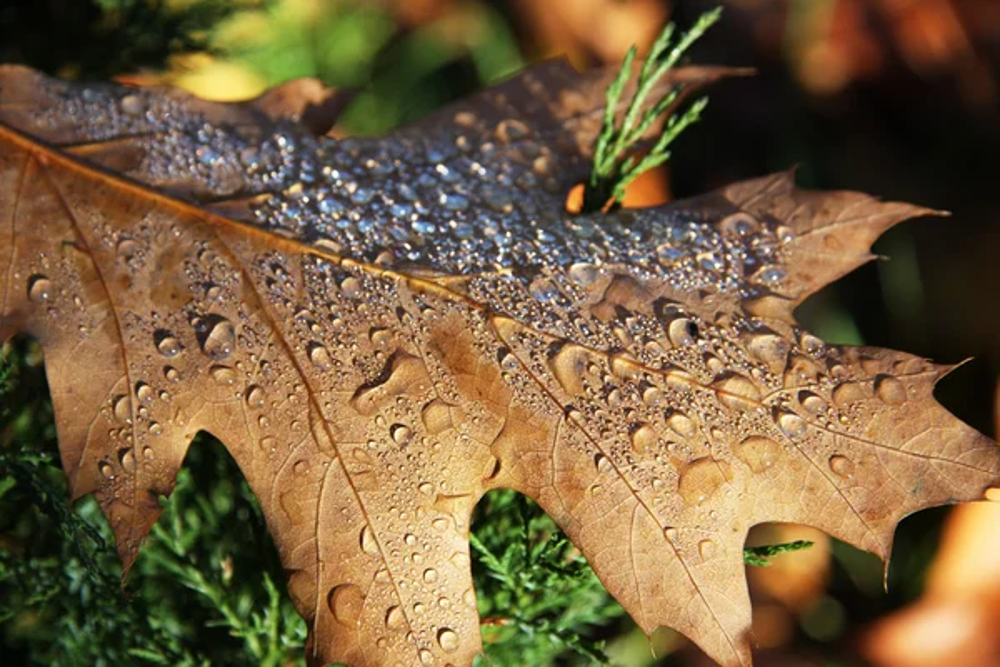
Prompt: what depth is the green foliage at (640, 120) at
Report lengths in centimetres. Round it. Digits only.
Response: 16

Prompt: So is pixel (25, 207) further from the camera than 20 cm, would you say?
Response: No.

Prompt: How much distance separates the camera from pixel (934, 434), in centimetres? Round it. Digits only.
Response: 13

